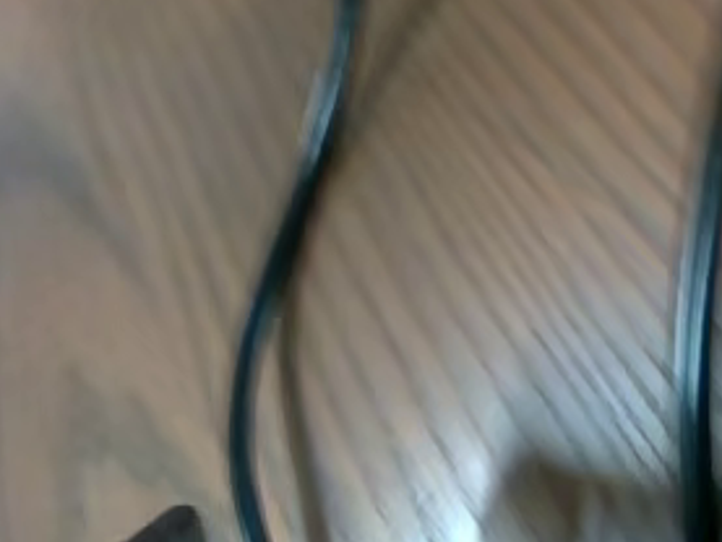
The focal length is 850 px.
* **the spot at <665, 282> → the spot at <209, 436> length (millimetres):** 90
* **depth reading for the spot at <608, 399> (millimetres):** 105
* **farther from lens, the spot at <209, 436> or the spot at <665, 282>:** spot at <209, 436>
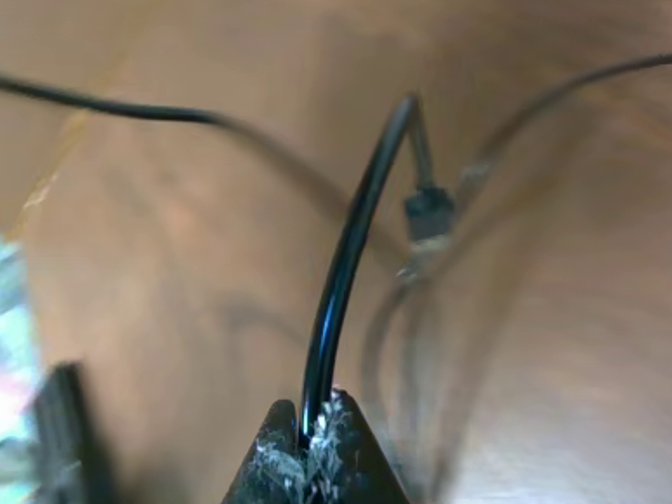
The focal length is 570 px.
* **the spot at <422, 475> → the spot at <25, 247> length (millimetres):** 681
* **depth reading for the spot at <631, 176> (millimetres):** 252
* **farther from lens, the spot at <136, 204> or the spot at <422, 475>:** spot at <136, 204>
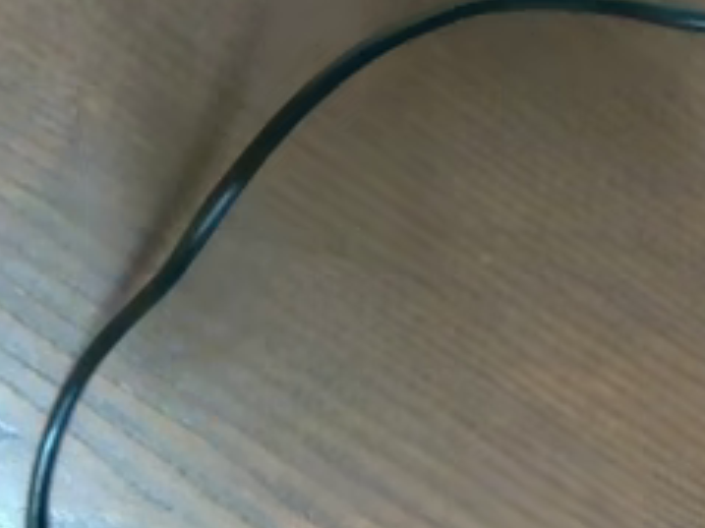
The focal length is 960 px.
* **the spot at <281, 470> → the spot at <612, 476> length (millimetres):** 92
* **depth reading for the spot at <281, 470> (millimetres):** 249
